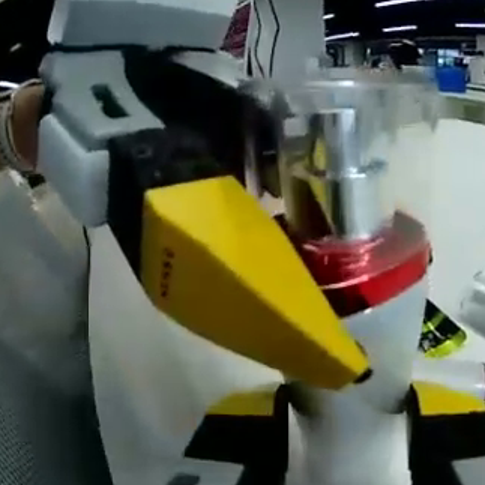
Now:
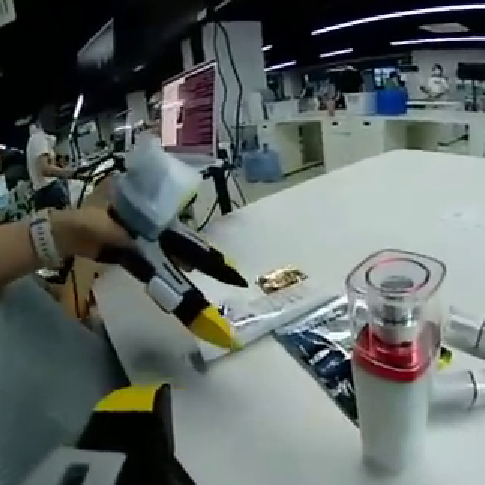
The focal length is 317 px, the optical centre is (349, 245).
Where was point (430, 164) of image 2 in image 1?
[484, 135]
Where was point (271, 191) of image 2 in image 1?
hidden
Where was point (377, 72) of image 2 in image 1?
[440, 54]
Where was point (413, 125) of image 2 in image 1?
[471, 105]
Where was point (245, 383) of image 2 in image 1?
hidden
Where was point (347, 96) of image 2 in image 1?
[405, 68]
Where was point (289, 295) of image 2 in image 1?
hidden
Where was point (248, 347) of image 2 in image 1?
hidden
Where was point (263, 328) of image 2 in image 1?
hidden
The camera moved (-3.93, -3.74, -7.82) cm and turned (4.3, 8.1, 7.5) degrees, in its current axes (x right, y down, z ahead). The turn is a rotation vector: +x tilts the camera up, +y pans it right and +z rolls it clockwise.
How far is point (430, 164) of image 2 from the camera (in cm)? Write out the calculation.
Match in image 1: (484, 135)
Lens distortion: too large to triangulate
Depth ≈ 98.2 cm
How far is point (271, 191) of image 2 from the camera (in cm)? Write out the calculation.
Match in image 1: hidden, so can't triangulate
Depth ≈ 338.3 cm
